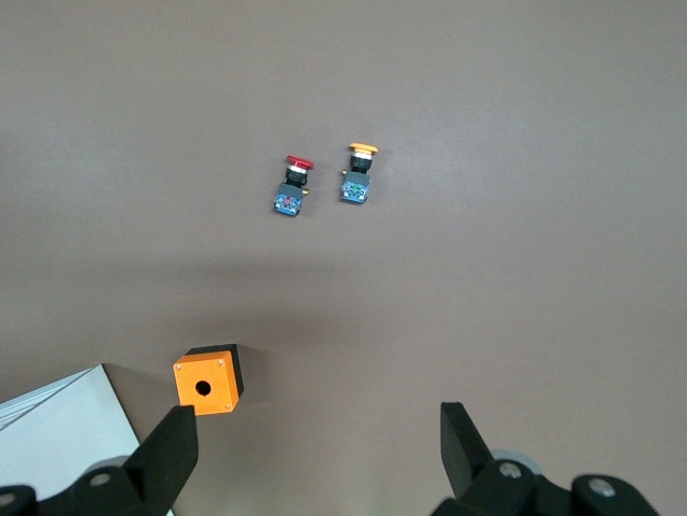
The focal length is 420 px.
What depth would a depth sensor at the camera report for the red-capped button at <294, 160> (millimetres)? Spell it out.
five hundred fifty-eight millimetres

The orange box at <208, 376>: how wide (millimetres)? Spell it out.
eighty-seven millimetres

